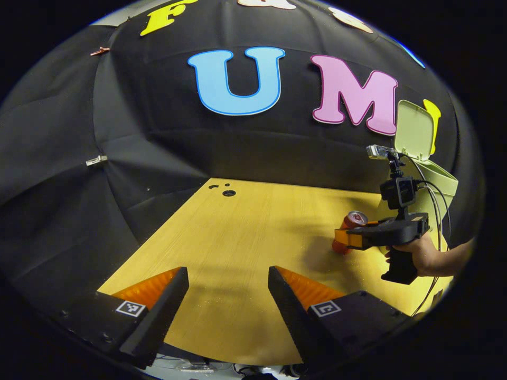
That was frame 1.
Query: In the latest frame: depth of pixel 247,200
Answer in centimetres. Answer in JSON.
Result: {"result_cm": 63.8}
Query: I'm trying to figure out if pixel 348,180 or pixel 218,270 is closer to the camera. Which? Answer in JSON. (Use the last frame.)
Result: {"result": "pixel 218,270"}
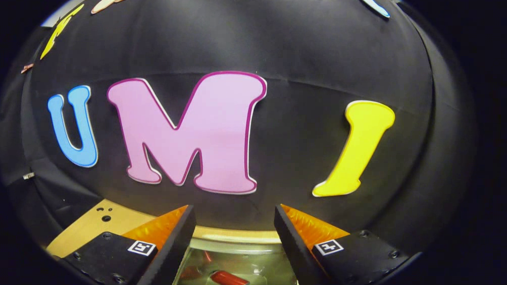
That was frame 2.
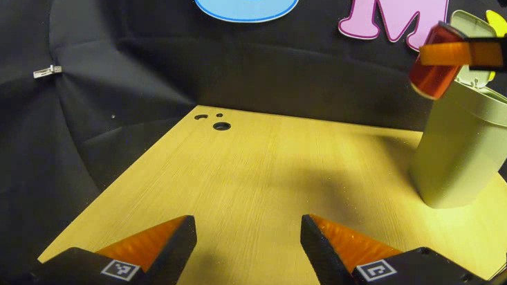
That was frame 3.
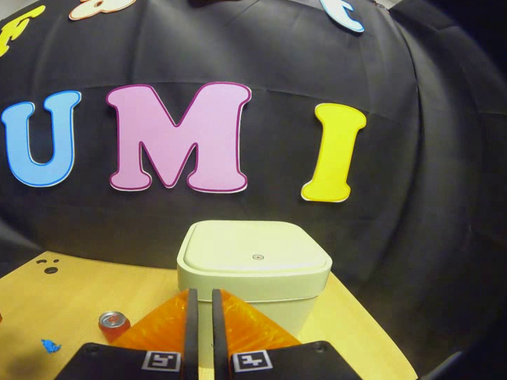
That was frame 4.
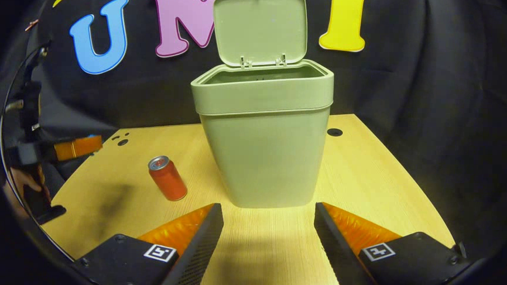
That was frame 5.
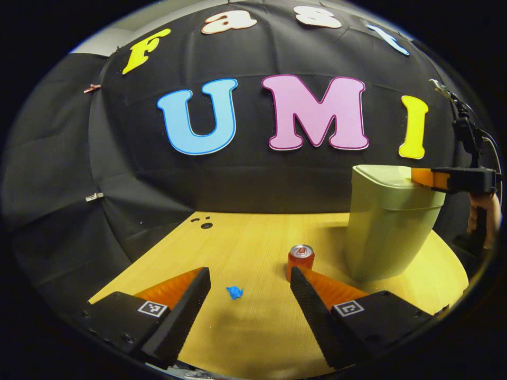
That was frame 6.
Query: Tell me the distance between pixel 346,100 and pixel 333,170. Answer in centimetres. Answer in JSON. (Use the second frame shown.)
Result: {"result_cm": 18.2}
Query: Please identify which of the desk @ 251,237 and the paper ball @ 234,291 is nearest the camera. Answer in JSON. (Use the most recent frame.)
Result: {"result": "paper ball"}
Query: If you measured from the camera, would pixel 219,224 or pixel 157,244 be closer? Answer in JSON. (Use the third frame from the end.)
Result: {"result": "pixel 219,224"}
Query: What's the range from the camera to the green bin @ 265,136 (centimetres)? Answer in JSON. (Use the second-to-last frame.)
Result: {"result_cm": 24.5}
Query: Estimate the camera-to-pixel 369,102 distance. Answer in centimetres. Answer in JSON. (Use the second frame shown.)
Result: {"result_cm": 26.5}
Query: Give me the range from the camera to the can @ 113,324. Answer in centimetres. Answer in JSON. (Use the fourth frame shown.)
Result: {"result_cm": 25.8}
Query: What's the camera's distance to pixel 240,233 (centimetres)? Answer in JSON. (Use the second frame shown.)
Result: {"result_cm": 49.5}
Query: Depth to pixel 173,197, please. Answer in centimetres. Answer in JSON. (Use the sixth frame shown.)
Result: {"result_cm": 76.6}
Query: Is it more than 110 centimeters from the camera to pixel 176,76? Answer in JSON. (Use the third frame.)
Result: {"result": false}
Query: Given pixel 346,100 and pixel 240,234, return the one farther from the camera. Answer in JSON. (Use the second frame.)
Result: {"result": "pixel 240,234"}
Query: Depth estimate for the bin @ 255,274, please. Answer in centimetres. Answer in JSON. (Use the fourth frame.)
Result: {"result_cm": 22.7}
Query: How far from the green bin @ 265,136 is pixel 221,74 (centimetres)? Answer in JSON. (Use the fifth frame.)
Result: {"result_cm": 19.4}
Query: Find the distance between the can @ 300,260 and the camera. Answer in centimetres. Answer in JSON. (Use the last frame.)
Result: {"result_cm": 33.1}
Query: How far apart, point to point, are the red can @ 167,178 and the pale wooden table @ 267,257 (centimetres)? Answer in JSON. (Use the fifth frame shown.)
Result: {"result_cm": 25.6}
